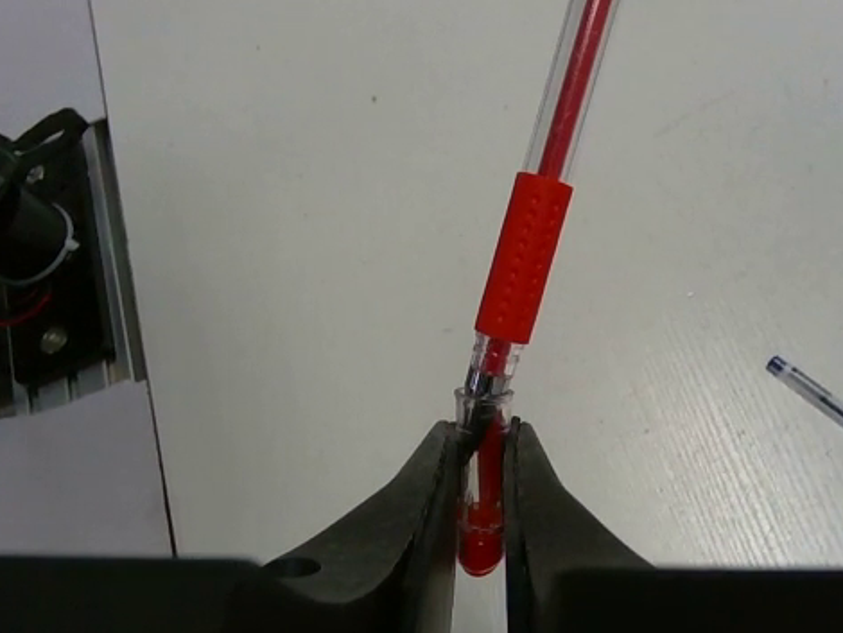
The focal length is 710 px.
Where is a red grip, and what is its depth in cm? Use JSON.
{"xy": [537, 208], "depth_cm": 11.8}
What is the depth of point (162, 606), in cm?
3.3
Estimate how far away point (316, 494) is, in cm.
42.6
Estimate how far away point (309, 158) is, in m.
0.513
